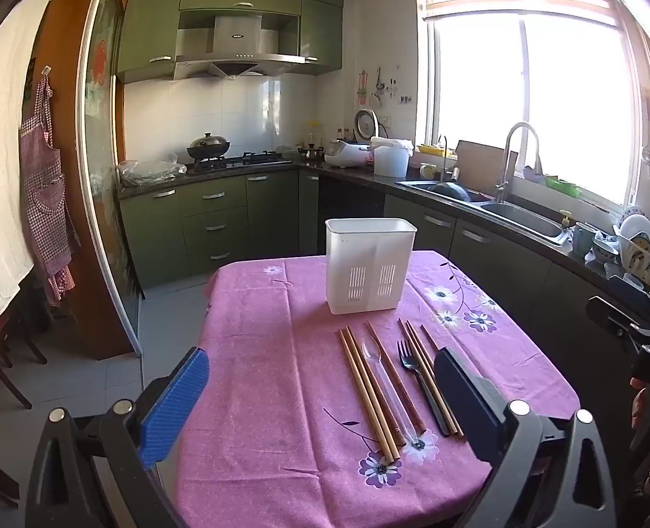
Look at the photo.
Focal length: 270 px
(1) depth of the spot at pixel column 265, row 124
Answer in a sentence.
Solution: The depth is 2.12 metres.
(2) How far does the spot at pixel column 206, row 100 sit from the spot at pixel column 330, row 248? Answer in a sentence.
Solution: It's about 2.10 metres.
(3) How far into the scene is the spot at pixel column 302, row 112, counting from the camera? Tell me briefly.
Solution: Maybe 2.25 metres.
